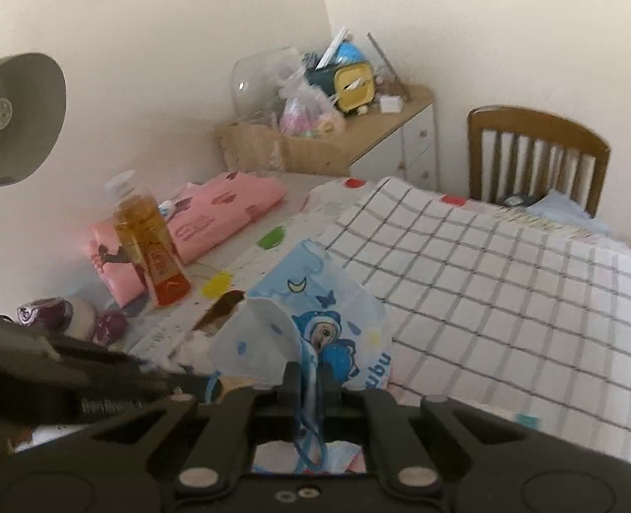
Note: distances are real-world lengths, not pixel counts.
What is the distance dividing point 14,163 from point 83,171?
35.6 cm

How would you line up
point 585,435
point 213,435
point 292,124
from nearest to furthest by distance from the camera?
point 213,435 → point 585,435 → point 292,124

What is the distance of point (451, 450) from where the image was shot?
0.065 m

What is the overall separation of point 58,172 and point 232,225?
370 mm

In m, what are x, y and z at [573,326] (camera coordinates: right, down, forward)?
(0.290, 0.073, 0.337)

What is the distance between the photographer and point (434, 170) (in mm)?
1217

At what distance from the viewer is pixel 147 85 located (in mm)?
682

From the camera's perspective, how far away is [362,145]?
79.1cm

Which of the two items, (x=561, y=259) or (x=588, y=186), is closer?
(x=561, y=259)

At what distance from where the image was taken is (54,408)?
4.25 inches

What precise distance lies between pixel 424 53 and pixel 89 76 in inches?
38.00

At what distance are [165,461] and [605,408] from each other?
1.228 feet

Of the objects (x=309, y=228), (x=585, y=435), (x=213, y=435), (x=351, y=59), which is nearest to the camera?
(x=213, y=435)

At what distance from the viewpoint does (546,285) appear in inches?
15.47

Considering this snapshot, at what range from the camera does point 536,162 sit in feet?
3.241

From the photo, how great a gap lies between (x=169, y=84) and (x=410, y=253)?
0.640 meters

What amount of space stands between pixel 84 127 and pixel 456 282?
0.705m

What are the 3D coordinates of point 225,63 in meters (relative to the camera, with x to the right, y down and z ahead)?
(-0.226, -0.496, 0.834)

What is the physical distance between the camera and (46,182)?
1.821ft

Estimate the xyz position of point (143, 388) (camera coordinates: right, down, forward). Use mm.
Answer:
(-78, 59, 147)

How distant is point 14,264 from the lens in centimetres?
52.8

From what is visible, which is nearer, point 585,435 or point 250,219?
point 585,435

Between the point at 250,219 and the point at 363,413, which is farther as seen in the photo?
the point at 250,219
